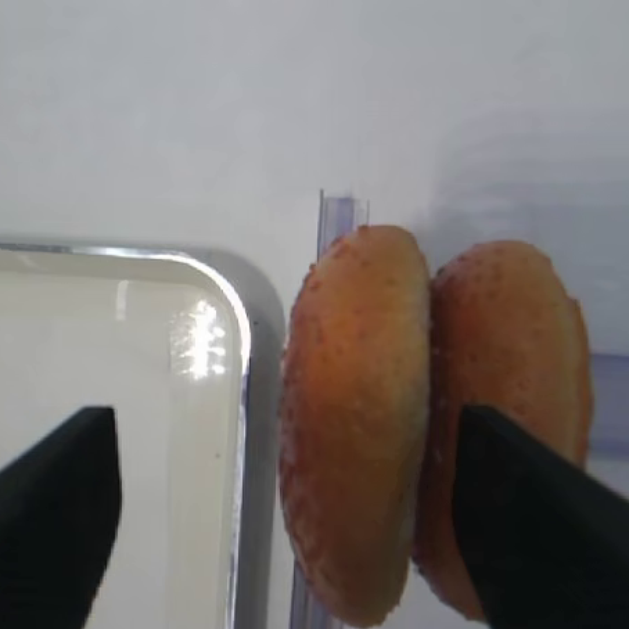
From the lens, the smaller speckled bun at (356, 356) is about 5.0 inches away.
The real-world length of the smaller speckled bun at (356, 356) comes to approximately 3.4 inches.
